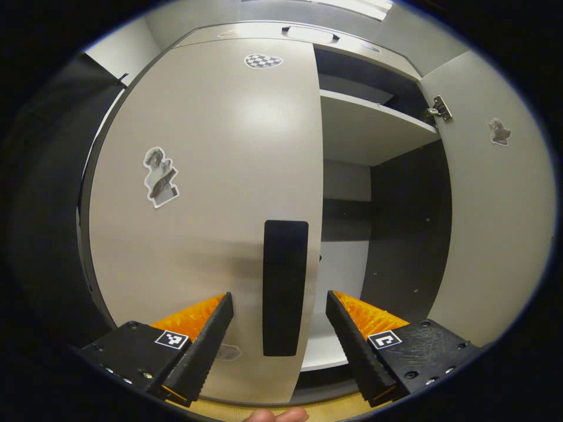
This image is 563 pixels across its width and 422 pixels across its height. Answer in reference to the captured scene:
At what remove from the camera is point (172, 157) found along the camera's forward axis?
14.8cm

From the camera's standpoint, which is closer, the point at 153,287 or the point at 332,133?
the point at 153,287

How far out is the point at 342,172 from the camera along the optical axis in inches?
17.64

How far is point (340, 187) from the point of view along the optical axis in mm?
449

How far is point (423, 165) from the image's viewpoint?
0.27 meters

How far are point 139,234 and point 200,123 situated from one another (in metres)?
0.14

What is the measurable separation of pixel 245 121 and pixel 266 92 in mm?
50

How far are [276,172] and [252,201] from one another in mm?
36

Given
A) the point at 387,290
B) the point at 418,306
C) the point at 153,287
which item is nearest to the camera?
the point at 153,287

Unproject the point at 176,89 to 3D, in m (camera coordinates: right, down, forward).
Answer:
(-0.124, -0.162, 0.148)

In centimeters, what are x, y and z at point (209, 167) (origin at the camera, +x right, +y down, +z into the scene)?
(-6.3, -4.3, 15.3)

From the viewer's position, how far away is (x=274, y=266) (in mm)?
124

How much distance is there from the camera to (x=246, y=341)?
0.15 metres

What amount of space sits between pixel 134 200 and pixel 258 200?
126 mm

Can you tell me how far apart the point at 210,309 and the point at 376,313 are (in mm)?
117

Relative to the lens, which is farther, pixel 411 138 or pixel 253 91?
pixel 411 138

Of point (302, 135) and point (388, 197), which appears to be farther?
point (388, 197)

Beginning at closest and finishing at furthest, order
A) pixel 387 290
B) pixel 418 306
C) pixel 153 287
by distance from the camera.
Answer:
pixel 153 287 → pixel 418 306 → pixel 387 290

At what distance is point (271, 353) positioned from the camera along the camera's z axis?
0.401 ft

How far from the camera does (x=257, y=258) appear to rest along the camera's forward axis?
0.16 m

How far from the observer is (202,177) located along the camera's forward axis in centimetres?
15.2

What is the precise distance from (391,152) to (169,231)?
0.42 meters

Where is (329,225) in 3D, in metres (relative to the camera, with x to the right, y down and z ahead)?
(0.120, 0.042, 0.452)
